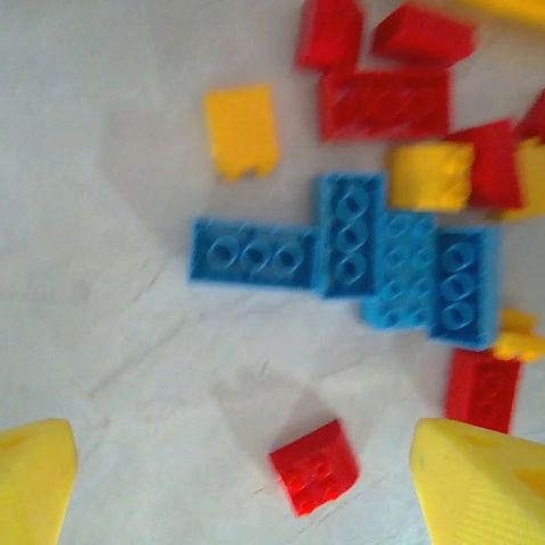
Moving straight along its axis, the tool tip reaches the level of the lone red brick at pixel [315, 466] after 4.0 inches.
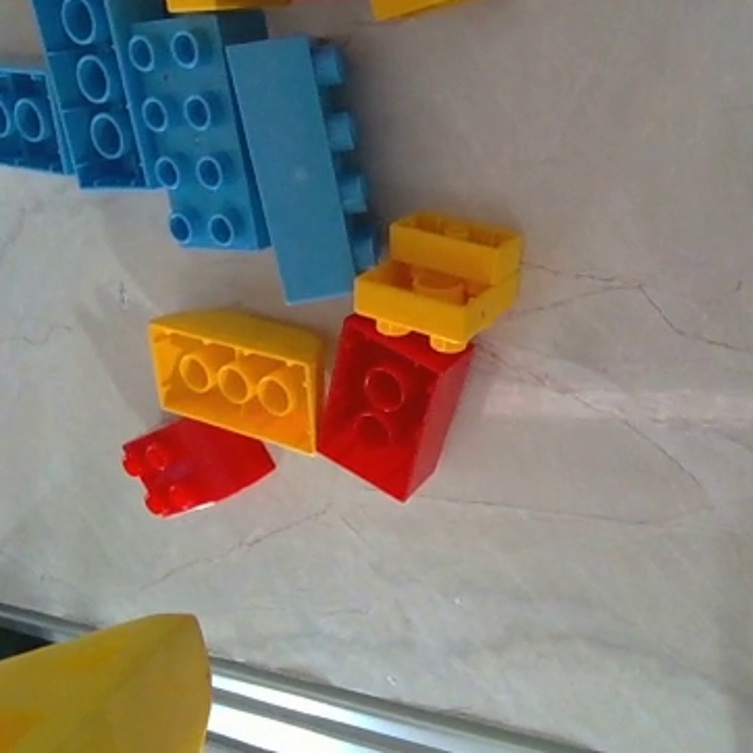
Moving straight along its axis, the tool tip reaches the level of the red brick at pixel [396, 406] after 5.0 inches.
